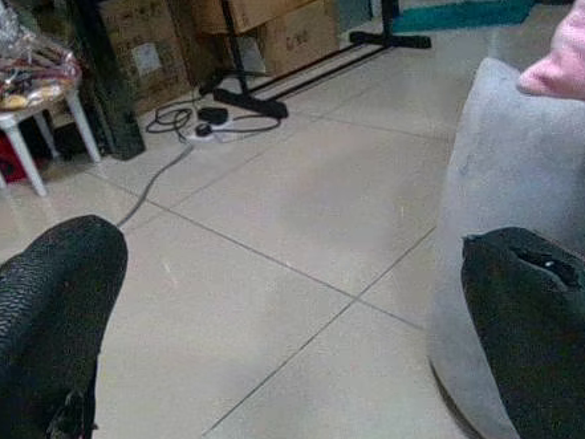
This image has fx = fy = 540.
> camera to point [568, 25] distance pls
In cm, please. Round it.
36 cm or so.
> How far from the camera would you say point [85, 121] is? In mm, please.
Around 1506 mm.
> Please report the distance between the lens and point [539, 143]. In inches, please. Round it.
About 19 in from the camera.
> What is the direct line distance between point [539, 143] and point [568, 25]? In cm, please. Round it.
Roughly 14 cm in a straight line.
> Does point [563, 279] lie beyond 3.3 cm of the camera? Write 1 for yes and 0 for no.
1
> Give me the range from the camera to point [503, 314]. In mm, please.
Close to 90 mm.
